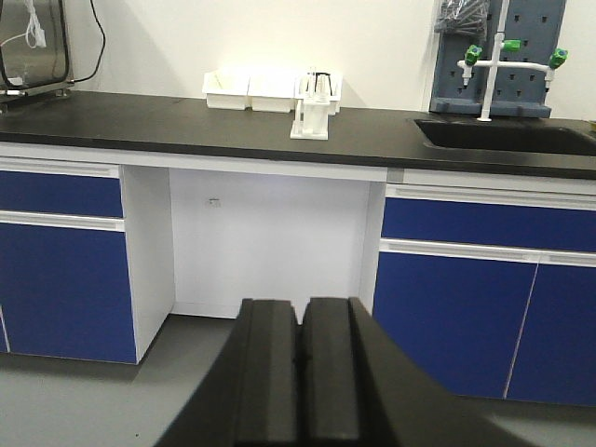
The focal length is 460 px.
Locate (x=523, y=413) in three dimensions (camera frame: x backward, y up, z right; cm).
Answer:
(-131.5, -57.9, 64.0)

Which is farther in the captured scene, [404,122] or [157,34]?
[157,34]

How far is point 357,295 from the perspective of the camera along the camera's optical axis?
1.590m

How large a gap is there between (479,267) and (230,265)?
822 millimetres

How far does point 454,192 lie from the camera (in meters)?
1.094

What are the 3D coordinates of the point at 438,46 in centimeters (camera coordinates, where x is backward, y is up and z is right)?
(-164.9, 57.6, 50.1)

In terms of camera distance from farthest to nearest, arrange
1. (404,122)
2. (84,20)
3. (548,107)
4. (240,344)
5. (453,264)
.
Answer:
(84,20)
(548,107)
(404,122)
(453,264)
(240,344)

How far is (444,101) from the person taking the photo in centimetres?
164.2

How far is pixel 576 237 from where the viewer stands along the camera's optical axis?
110.9 centimetres

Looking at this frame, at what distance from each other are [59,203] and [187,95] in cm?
75.7

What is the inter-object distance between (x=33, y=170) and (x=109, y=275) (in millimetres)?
328

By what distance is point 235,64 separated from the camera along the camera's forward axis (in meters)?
1.740

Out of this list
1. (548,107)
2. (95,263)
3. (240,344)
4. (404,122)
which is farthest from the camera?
(548,107)

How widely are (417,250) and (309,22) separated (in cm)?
96.3

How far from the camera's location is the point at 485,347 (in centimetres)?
121.8

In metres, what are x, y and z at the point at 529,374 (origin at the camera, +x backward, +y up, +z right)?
(-1.232, -0.442, 0.614)

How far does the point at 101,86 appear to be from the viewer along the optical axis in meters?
1.814

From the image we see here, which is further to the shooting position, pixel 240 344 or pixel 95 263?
pixel 95 263

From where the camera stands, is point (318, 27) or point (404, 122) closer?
point (404, 122)

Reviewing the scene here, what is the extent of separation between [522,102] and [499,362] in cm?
92.5

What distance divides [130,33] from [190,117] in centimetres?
57.9

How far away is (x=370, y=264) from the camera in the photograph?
129.5 cm

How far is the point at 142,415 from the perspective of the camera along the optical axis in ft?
4.175
